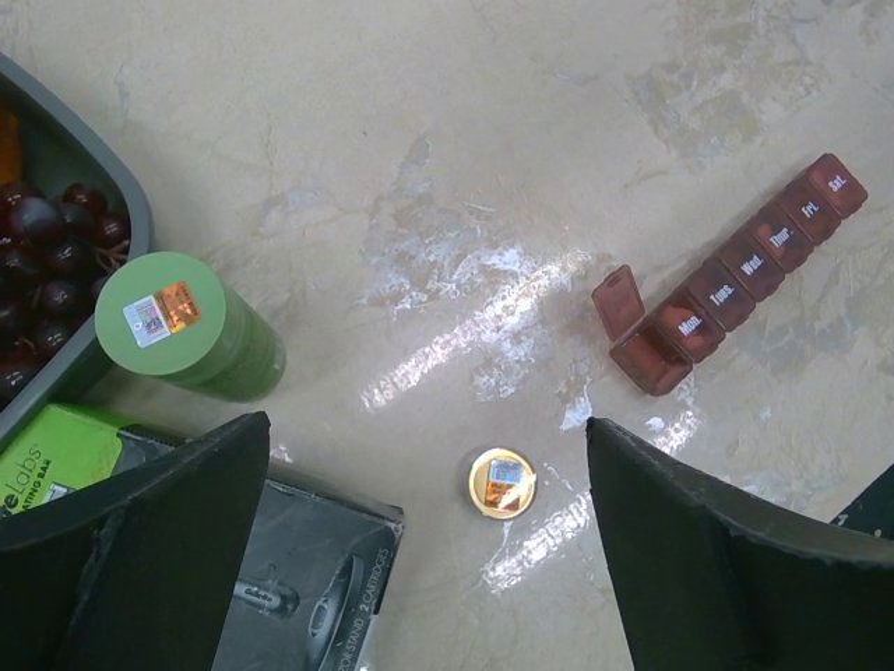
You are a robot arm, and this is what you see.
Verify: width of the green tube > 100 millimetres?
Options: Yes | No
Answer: No
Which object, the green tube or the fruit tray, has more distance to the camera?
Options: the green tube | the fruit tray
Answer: the fruit tray
